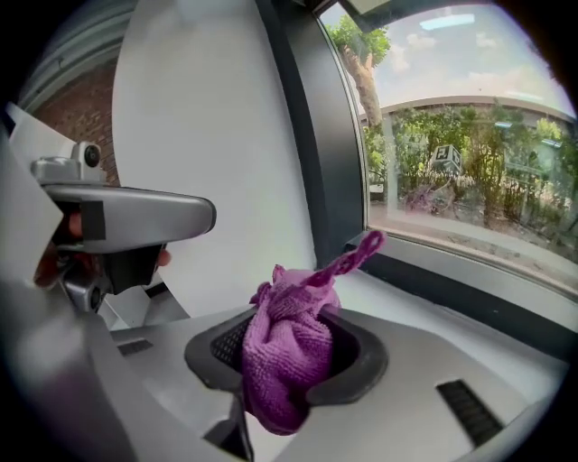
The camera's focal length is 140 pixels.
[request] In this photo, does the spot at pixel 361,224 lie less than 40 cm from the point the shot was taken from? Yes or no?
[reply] Yes.
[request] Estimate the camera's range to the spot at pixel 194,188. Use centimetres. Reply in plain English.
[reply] Roughly 14.0 cm from the viewpoint.
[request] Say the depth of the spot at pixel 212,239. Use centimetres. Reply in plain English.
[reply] Around 16.3 cm.
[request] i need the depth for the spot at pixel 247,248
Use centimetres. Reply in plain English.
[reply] Somewhere near 19.2 cm.
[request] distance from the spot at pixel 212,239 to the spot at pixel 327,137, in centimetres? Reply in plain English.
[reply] Roughly 21.4 cm.
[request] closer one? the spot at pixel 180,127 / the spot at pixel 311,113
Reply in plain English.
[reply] That would be the spot at pixel 180,127.
